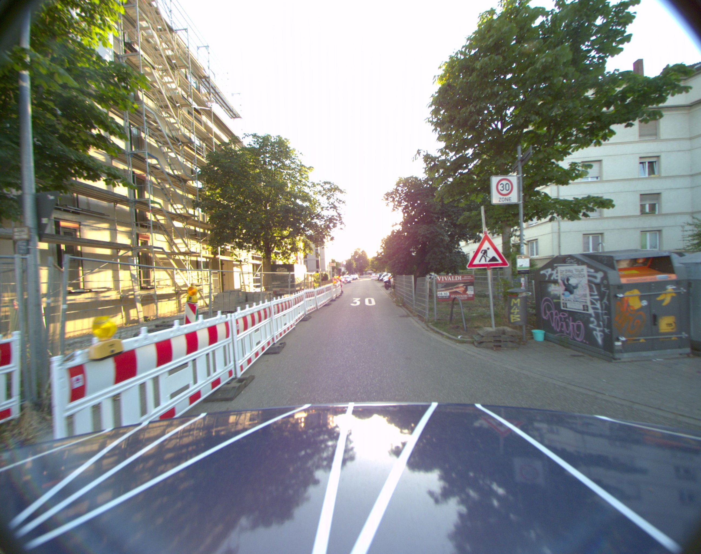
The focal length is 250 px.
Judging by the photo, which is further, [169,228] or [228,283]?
[228,283]

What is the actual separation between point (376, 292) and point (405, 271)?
7.57 m

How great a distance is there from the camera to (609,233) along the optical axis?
66.8 feet

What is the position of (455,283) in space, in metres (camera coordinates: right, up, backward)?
(3.30, -0.12, -7.86)

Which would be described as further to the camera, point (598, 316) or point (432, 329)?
point (432, 329)

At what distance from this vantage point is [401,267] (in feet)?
50.3

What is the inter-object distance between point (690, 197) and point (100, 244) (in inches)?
1524

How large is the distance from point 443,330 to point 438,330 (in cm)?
16

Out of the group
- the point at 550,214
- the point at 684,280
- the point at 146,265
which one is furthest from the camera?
the point at 146,265

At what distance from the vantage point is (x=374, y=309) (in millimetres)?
12478

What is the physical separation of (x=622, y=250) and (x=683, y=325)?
2398 cm

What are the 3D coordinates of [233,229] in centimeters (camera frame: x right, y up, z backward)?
(-651, 276, -1357)

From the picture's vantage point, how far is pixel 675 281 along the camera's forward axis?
12.6ft

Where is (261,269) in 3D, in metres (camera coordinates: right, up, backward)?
(-11.62, 1.35, -31.73)

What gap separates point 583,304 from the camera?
432 cm

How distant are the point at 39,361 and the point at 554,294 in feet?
27.2

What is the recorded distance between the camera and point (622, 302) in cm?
380

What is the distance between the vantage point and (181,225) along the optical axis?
14595 mm

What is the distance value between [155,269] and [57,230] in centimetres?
424

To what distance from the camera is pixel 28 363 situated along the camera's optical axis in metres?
2.95

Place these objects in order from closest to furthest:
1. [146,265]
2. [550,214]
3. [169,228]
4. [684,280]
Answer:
[684,280] < [550,214] < [146,265] < [169,228]

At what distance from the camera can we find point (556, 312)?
195 inches
